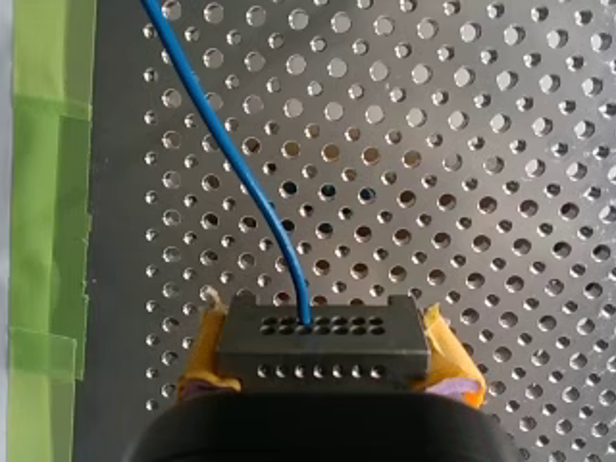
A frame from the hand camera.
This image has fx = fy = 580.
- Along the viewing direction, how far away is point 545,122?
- About 28.5 centimeters
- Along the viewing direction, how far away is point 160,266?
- About 30.8 centimeters
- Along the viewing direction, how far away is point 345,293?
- About 30.7 centimeters
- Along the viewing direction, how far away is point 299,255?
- About 30.3 centimeters
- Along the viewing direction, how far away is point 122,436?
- About 33.5 centimeters
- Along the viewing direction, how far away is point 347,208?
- About 30.1 centimeters
